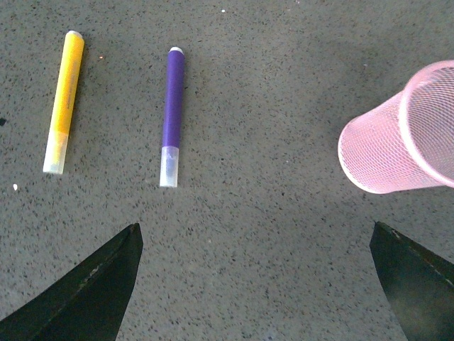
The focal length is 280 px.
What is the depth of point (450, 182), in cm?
17.3
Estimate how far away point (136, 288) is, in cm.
23.3
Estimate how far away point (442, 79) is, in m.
0.195
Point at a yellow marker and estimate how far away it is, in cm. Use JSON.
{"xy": [72, 58], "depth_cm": 25.1}
